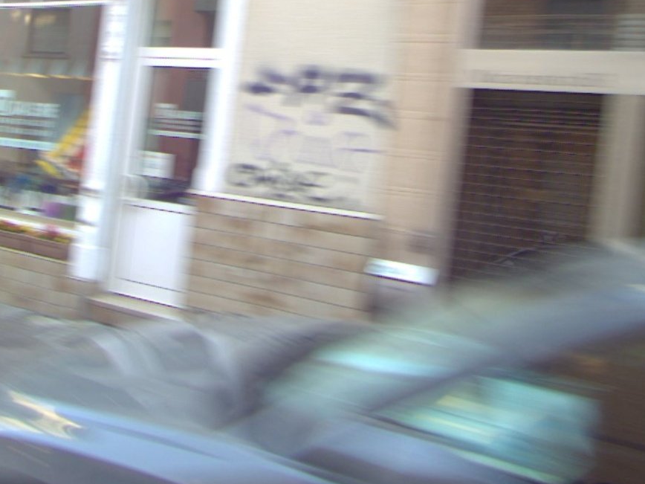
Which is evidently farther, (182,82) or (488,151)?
(182,82)

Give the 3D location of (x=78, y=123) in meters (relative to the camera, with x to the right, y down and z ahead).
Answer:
(-2.79, -1.30, 8.04)

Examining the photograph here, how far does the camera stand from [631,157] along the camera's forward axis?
4.82 meters

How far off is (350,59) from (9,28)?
4964 millimetres

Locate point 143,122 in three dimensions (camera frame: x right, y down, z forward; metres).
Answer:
(-1.64, -1.05, 6.53)

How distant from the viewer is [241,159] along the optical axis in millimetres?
5767

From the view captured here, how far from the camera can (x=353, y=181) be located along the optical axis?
17.8 ft

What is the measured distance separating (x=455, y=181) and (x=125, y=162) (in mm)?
2985

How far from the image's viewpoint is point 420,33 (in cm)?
526

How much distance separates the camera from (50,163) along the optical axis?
798 cm

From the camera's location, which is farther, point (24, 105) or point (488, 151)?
point (24, 105)

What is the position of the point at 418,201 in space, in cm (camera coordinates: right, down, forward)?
(64, -28, 526)

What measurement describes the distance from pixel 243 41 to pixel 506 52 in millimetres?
1987

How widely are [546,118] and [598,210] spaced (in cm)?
72

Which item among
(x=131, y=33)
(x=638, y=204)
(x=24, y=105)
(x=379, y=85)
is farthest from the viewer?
(x=24, y=105)

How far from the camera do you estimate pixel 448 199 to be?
17.0 ft

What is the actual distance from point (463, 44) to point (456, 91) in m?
0.31

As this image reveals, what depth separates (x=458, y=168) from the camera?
5209mm

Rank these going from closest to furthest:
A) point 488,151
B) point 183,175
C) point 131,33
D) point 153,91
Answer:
point 488,151, point 131,33, point 153,91, point 183,175

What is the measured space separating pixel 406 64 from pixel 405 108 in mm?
305

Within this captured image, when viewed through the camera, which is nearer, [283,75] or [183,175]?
[283,75]

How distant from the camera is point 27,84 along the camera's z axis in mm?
8616

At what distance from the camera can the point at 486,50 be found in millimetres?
5996
